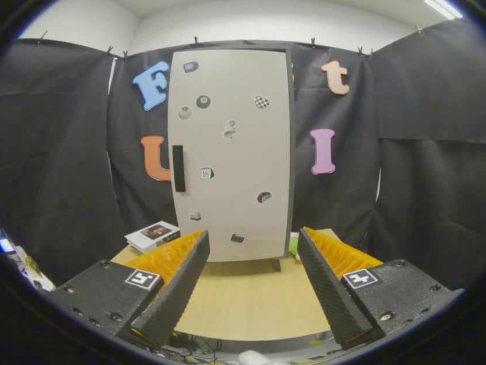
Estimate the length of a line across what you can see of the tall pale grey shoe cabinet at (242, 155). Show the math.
Physical span: about 34.4 cm
Edge pixels: (169, 155), (291, 155)
Apparent span = 291 - 169 = 122 px
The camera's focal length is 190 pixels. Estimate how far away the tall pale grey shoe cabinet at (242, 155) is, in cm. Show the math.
Distance from the camera = focal length * physical span / apparent span = 190 * 34.4 / 122 = 53.6 cm
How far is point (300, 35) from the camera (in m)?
1.020
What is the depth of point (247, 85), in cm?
49.1
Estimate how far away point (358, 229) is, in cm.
112.0
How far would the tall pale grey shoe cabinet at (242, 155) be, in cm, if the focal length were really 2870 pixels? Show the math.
Distance from the camera = focal length * physical span / apparent span = 2870 * 34.4 / 122 = 809.2 cm
